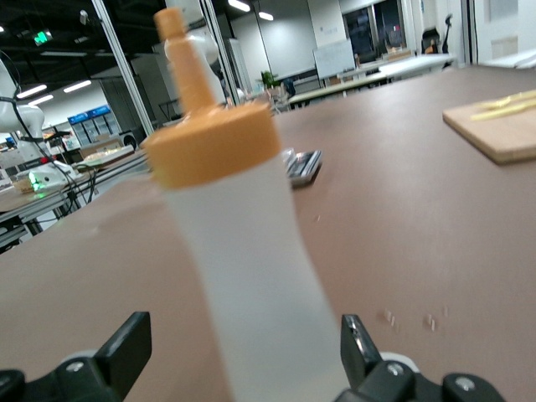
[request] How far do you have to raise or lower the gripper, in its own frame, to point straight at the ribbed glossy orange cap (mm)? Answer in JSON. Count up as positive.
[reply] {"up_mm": 86}
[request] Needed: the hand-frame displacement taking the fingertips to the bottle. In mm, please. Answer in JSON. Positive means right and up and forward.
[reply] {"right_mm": -8, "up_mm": 79, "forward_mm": -43}
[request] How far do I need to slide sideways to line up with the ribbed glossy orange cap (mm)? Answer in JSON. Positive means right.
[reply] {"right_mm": -7}
